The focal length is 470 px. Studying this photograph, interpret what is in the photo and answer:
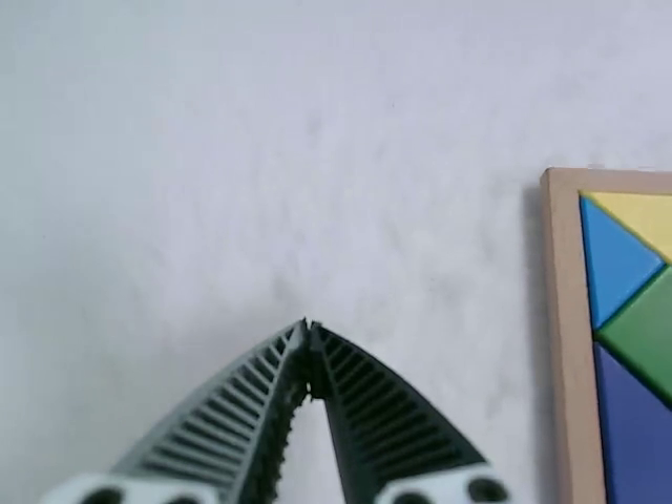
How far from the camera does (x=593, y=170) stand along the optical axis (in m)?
0.167

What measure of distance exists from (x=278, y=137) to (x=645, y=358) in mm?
149

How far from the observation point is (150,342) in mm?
163

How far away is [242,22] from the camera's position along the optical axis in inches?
8.70

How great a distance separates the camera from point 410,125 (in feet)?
0.624

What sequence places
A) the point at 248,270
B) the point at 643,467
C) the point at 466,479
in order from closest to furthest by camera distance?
the point at 466,479 < the point at 643,467 < the point at 248,270

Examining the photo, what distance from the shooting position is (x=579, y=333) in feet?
0.478

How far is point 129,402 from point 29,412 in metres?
0.034

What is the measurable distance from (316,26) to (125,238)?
12.6 cm

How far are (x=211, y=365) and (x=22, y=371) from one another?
0.066 m

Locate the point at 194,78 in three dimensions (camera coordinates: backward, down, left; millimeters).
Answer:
(-210, -77, 62)

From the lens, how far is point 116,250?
0.585 ft

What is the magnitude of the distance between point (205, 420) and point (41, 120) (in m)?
0.180

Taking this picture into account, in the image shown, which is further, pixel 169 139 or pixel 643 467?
pixel 169 139

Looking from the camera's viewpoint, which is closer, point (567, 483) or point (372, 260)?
point (567, 483)

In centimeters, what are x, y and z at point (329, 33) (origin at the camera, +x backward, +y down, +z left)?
(-21.3, -9.9, 0.3)

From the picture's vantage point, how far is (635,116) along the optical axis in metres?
0.183

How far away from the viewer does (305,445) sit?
5.72 inches

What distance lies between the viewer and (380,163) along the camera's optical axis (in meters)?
0.184

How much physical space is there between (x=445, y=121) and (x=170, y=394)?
0.143 meters

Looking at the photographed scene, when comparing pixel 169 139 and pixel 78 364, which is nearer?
pixel 78 364

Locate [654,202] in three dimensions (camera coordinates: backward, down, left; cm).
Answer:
(-16.0, -1.7, -10.7)

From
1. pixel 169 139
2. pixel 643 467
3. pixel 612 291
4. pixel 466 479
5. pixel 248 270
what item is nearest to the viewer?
pixel 466 479
